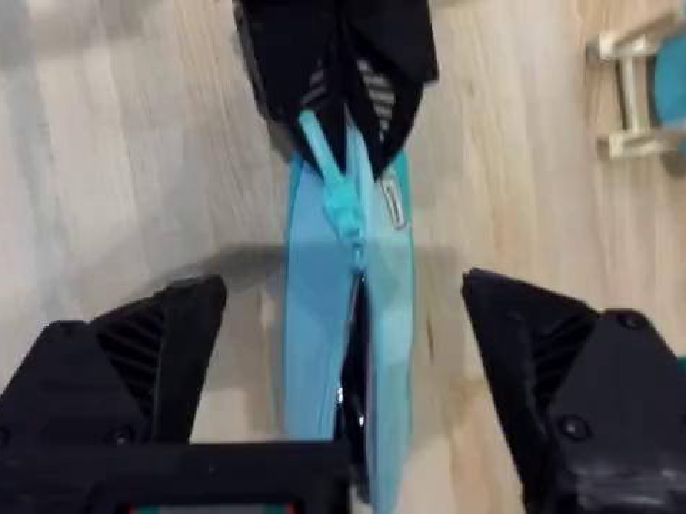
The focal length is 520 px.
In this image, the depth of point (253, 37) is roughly 23 centimetres.
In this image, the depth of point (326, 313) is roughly 28 centimetres.
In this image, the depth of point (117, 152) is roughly 34 centimetres.
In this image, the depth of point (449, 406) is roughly 37 centimetres.
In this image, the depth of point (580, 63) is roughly 38 centimetres.
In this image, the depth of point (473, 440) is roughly 38 centimetres.
